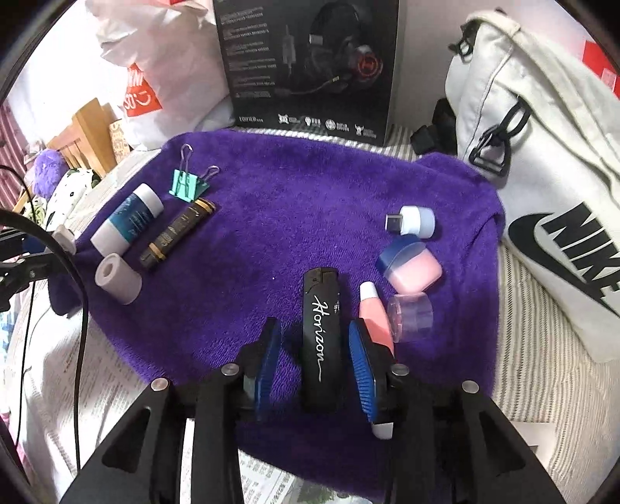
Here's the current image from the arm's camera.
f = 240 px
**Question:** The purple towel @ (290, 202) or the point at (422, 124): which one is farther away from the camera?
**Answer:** the point at (422, 124)

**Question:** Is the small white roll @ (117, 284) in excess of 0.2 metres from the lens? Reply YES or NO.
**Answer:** NO

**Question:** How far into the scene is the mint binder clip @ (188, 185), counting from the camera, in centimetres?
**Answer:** 19.4 centimetres

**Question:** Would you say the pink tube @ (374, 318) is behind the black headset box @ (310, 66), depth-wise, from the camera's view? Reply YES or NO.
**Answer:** NO

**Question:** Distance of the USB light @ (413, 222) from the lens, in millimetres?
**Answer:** 151 millimetres

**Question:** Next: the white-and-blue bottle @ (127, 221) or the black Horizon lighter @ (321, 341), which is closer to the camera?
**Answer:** the black Horizon lighter

